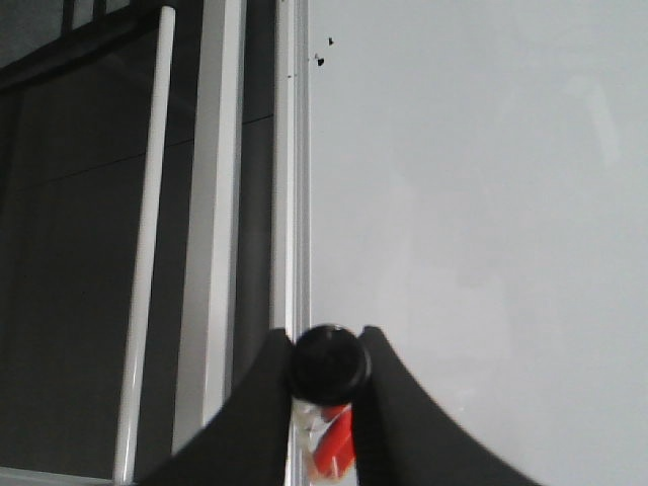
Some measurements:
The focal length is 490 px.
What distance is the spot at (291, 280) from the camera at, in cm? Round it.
About 23 centimeters.
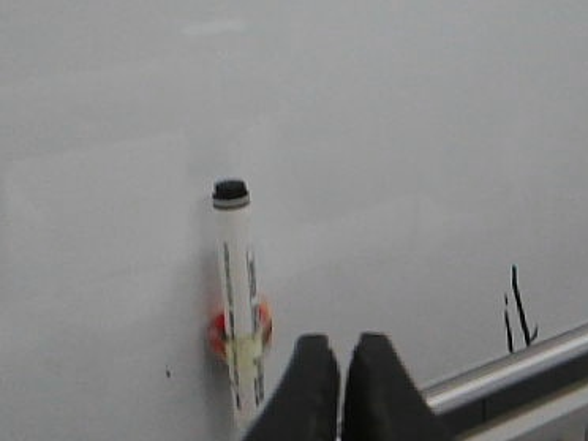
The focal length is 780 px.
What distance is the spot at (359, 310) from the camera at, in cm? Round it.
About 39 centimeters.
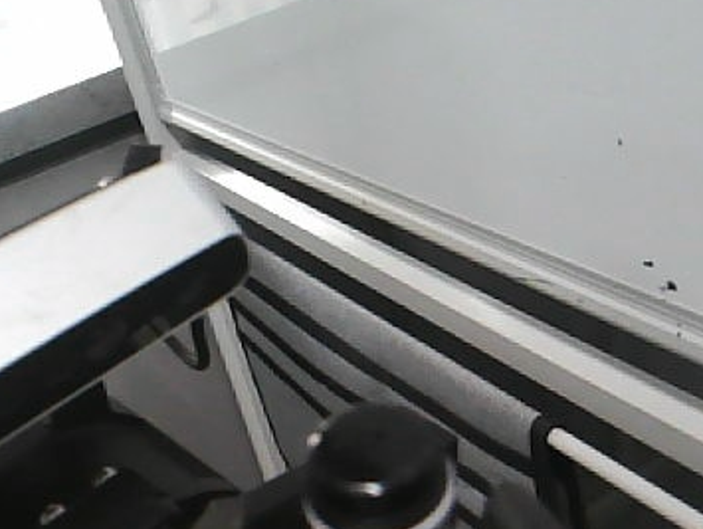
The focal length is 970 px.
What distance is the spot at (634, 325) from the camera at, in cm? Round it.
About 37 centimeters.
